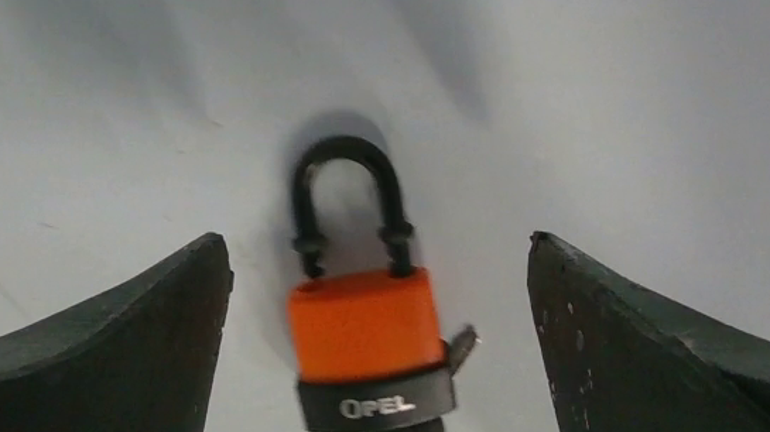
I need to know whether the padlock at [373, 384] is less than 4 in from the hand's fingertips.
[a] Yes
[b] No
a
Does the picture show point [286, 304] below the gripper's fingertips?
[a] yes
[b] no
a
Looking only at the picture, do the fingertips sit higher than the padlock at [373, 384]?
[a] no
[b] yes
b
